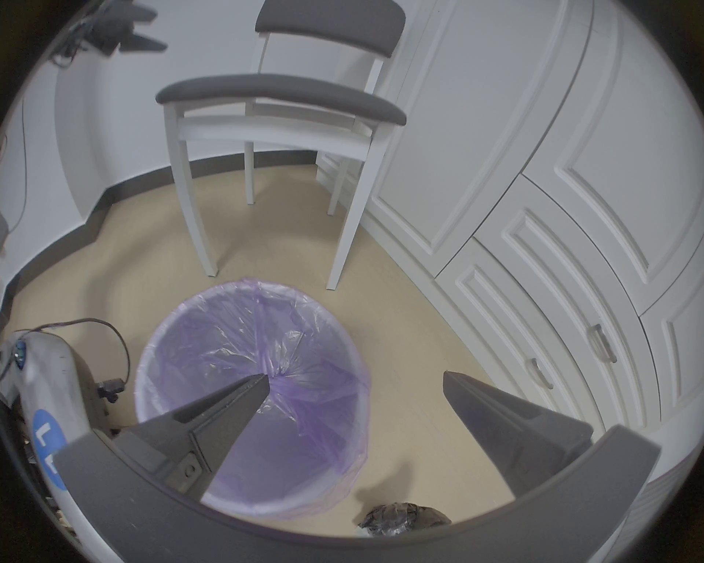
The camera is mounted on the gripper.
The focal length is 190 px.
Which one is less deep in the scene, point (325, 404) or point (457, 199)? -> Point (325, 404)
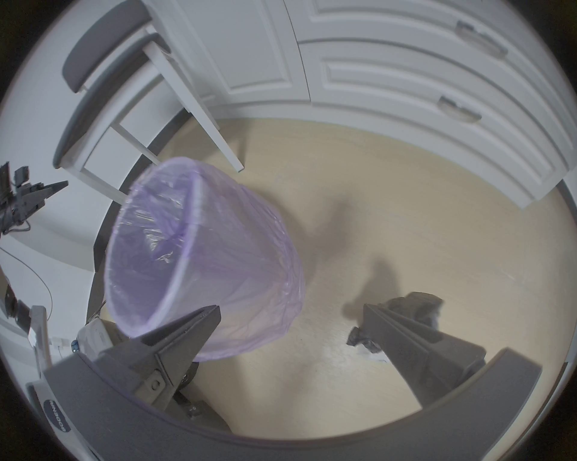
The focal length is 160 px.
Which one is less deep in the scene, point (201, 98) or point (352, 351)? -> Point (352, 351)
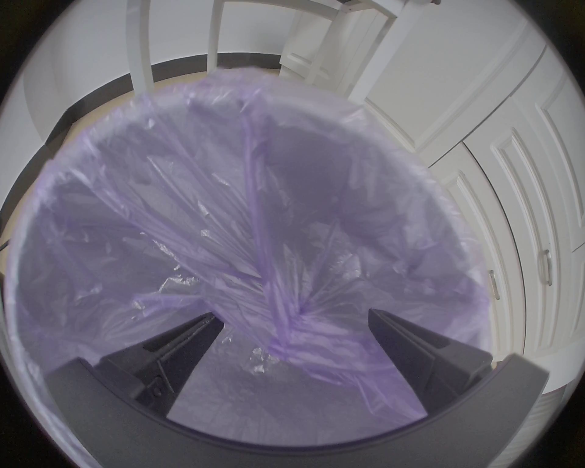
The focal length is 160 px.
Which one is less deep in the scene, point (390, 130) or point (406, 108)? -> Point (406, 108)
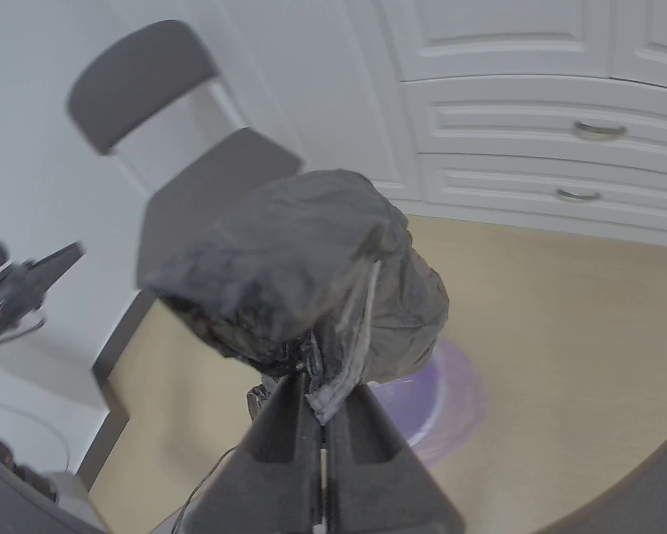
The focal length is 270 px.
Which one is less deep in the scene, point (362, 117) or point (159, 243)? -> Point (159, 243)
